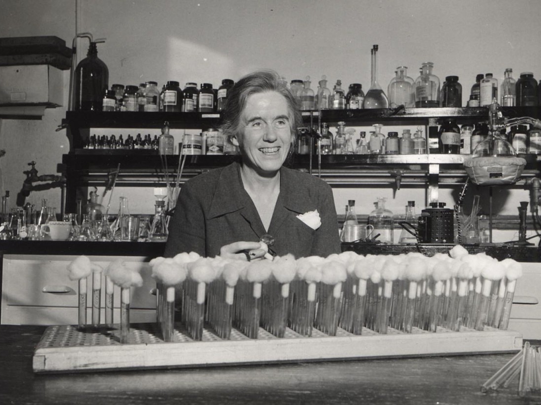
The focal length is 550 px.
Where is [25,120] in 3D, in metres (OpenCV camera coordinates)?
(-1.56, -0.52, 3.49)

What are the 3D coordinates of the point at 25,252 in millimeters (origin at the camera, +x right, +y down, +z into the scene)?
(-1186, 243, 2654)

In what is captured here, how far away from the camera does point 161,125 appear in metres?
3.35

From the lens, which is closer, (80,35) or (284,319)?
(284,319)

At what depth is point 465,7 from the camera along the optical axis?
3.24m

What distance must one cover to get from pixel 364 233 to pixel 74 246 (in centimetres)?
148

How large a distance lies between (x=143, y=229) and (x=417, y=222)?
148 centimetres

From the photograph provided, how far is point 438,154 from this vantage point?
9.46 ft

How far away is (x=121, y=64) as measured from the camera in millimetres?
3436

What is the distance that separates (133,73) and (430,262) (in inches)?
109

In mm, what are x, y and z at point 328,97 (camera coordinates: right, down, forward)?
(338, -608, 3181)

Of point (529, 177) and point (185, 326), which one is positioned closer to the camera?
point (185, 326)

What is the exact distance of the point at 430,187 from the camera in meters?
3.08

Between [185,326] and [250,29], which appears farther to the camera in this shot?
[250,29]

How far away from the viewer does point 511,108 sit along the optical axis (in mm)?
2905

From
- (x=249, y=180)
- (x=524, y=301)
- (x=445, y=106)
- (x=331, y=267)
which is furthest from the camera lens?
(x=445, y=106)

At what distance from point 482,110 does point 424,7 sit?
0.80 m

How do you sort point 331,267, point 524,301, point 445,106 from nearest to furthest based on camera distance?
point 331,267
point 524,301
point 445,106

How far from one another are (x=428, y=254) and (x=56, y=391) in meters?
2.04

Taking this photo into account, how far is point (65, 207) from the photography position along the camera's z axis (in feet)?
10.7

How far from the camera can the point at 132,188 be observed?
11.2ft

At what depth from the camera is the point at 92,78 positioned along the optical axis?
326 cm

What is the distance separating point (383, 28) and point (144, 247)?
1926mm
